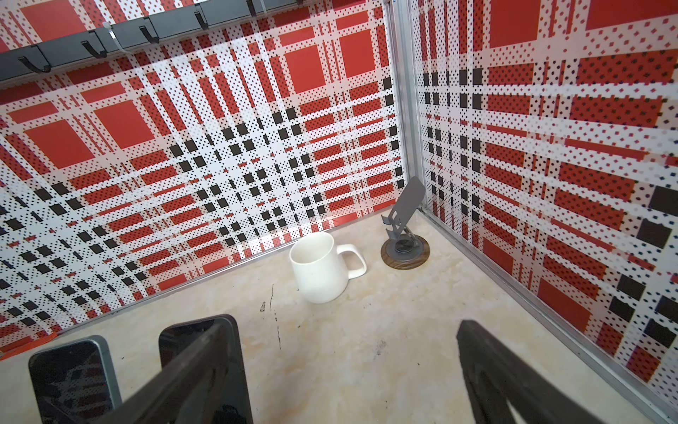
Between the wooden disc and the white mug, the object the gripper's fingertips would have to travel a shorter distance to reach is the white mug.
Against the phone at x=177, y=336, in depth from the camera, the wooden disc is farther.
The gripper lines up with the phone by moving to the left.
